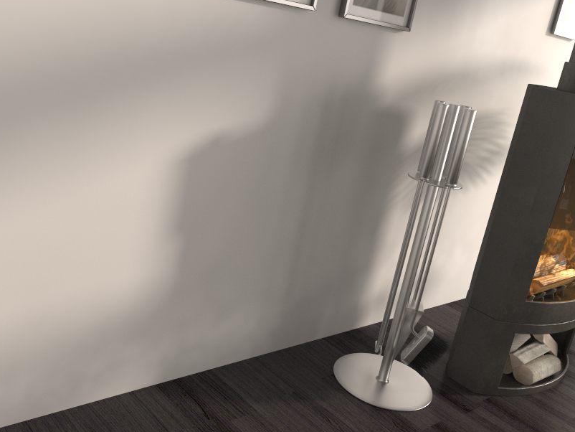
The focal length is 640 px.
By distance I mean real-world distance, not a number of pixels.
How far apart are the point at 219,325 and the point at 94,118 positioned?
3.18 ft

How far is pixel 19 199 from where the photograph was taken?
5.49 ft

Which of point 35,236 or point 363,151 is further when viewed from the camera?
point 363,151

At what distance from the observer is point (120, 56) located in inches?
67.7

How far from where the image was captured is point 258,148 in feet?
7.18

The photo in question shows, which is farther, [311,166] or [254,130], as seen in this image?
[311,166]

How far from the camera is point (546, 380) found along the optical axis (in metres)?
2.87

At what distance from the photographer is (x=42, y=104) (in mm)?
1623

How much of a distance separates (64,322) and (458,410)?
1.51m

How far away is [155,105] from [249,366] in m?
1.14

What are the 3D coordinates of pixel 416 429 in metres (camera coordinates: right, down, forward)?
(0.46, 0.76, 2.32)

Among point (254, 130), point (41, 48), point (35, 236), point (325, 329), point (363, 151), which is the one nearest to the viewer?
point (41, 48)

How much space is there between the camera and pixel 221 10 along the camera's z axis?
6.19 feet

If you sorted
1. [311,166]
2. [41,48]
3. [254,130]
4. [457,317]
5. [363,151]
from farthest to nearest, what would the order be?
1. [457,317]
2. [363,151]
3. [311,166]
4. [254,130]
5. [41,48]

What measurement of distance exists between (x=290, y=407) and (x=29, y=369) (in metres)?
0.90

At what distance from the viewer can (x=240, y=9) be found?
6.34 feet

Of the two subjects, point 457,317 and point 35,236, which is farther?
point 457,317

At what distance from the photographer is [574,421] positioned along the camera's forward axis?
260 cm

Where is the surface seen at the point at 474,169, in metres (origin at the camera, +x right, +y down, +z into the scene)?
(0.94, -0.23, 3.22)

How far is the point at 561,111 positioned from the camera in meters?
2.31

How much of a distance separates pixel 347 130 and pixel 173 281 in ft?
2.92

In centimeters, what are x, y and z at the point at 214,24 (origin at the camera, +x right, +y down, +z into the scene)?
(-22, -58, 189)

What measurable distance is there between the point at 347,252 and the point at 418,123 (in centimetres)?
64
